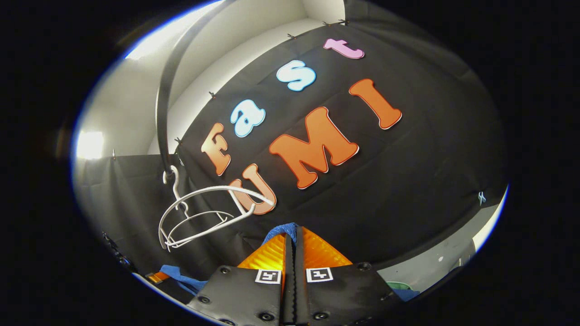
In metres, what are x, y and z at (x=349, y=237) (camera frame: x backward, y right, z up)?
(-0.725, 0.343, -0.476)

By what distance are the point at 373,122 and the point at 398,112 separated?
0.176 m

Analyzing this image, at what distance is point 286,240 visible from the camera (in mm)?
111

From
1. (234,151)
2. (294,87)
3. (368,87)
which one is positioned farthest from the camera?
(234,151)

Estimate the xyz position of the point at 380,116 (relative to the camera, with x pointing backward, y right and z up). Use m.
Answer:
(-0.583, 0.439, 0.280)

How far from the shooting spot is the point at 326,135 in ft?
2.214

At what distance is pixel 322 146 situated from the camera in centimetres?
68.5

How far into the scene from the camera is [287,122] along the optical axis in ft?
2.385

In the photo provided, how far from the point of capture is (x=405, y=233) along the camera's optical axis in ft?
2.054

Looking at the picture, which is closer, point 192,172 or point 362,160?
point 362,160

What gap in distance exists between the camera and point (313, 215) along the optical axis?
0.744m

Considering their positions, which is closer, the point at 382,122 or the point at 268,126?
the point at 382,122

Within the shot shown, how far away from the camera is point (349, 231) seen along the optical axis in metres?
0.715

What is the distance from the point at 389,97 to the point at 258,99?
0.752 meters

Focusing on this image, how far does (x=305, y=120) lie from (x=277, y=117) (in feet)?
0.521

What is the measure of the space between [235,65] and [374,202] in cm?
192.4

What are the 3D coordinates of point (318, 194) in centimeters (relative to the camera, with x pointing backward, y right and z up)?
(-71.9, 13.9, -16.4)

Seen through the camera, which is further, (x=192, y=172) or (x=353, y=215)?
(x=192, y=172)

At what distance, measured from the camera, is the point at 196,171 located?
882mm

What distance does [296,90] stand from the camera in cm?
70.5

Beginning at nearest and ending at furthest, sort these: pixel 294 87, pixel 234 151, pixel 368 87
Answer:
1. pixel 368 87
2. pixel 294 87
3. pixel 234 151

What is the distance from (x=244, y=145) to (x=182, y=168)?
1.813 ft

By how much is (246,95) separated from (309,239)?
0.970 meters
